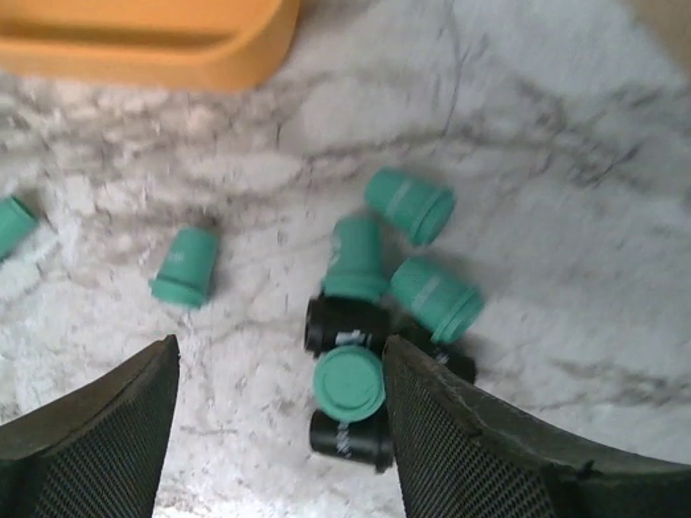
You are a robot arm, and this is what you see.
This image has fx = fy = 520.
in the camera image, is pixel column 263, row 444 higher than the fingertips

no

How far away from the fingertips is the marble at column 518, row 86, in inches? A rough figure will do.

~9 in

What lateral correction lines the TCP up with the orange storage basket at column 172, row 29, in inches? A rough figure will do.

left: 3 in

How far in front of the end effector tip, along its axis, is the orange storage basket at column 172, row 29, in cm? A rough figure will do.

~26 cm

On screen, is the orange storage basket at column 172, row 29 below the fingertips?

no

